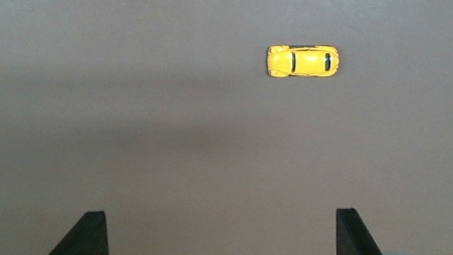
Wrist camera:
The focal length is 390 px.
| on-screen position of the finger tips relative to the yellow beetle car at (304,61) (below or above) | below |
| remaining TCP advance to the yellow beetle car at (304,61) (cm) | 39.7 |
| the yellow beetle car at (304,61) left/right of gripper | right |
